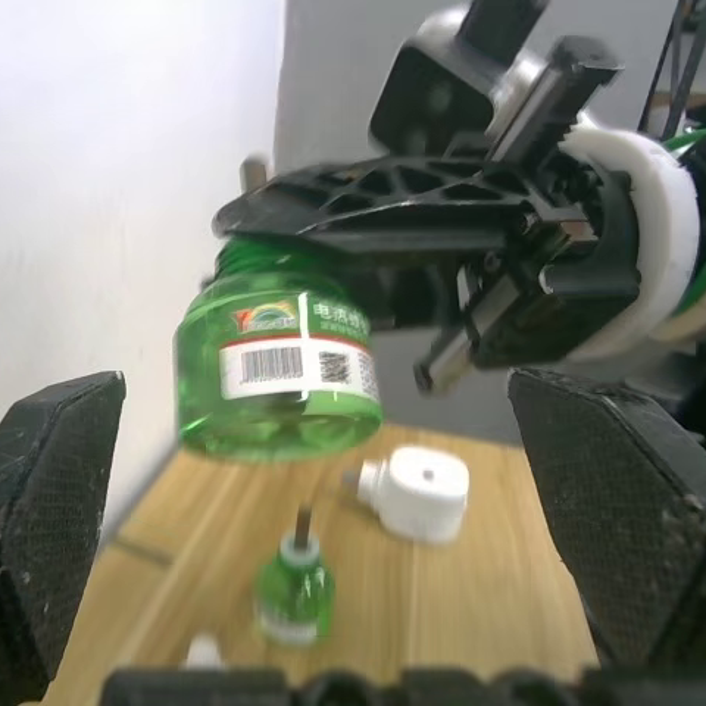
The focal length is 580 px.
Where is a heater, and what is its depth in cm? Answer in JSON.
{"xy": [415, 493], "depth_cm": 38.2}
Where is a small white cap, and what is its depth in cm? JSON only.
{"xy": [200, 647], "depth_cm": 28.0}
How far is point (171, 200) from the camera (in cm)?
42.5
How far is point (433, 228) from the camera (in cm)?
12.4
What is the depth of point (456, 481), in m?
0.391
